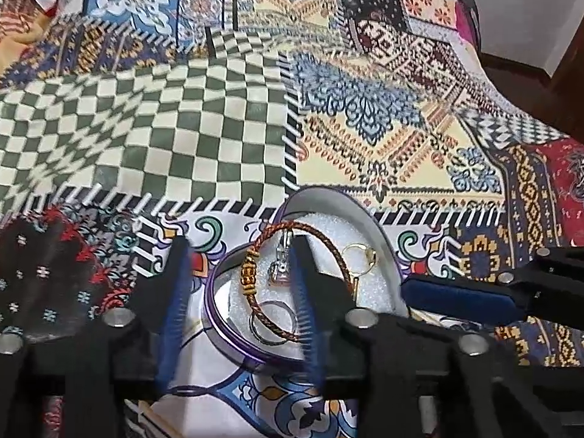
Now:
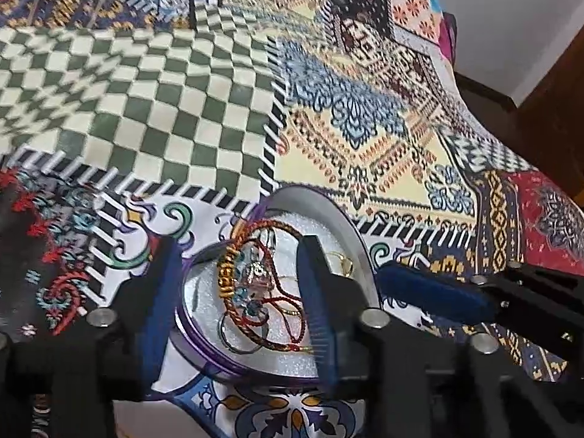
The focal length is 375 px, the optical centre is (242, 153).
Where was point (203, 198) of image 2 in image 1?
[230, 209]
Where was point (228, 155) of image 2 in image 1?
[250, 168]
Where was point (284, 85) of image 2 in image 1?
[296, 96]
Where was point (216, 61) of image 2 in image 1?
[230, 83]
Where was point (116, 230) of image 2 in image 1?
[154, 247]
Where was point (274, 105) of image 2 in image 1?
[289, 116]
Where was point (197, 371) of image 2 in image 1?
[236, 366]
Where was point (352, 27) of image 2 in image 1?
[367, 28]
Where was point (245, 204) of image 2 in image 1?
[272, 210]
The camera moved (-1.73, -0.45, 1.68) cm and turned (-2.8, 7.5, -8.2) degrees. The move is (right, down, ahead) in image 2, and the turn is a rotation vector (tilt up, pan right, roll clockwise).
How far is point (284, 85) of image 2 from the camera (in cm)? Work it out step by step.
Match in image 1: (296, 96)
Lens distortion: small
Corrected for the turn = (296, 96) rotated by (2.8, -7.5, 8.2) degrees = (256, 83)
Shift in x = 256 - 284 = -28 px
Pixels from centre = 256 - 242 = 14 px
Depth = (focal length * move right - pixels from centre * move ahead) / shift = (375 * (-1.73) - 14 * 1.68) / (-28) = (-648.75 - 23.52) / (-28) = -672.27 / (-28) = 24.0 cm
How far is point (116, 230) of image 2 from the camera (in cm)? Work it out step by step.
Match in image 1: (154, 247)
Lens distortion: too large to triangulate
Depth ~ 17.0 cm
